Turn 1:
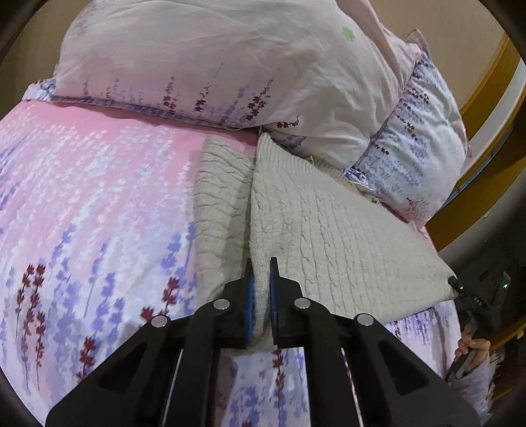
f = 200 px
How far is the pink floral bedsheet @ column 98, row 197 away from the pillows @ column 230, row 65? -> Estimated: 17.1 cm.
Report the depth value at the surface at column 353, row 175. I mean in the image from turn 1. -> Close to 35.0 cm.
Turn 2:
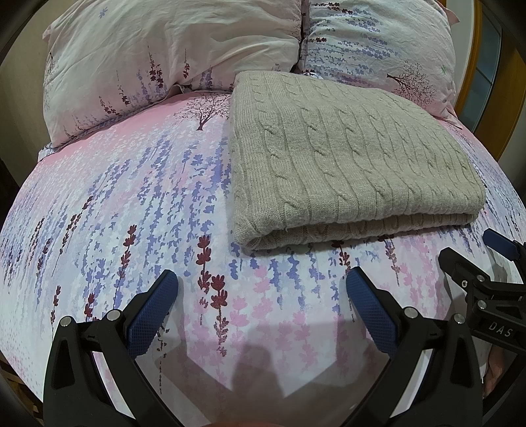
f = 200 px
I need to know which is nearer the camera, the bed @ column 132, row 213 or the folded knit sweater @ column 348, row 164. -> The folded knit sweater sits closer.
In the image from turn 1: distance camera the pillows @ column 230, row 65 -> Approximately 16.3 cm.
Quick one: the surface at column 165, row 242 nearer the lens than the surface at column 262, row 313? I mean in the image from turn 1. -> no
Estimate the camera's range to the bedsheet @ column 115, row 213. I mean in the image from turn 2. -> It's about 14.2 cm away.
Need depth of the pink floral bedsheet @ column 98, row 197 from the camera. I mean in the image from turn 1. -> I'd estimate 11.8 cm.
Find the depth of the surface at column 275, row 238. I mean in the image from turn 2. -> Maybe 11.2 cm.
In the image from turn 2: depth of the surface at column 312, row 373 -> Maybe 7.5 cm.
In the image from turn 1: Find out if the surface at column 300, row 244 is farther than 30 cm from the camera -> no
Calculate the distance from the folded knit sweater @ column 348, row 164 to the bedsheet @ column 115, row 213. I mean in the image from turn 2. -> Straight line: 18.4 cm.
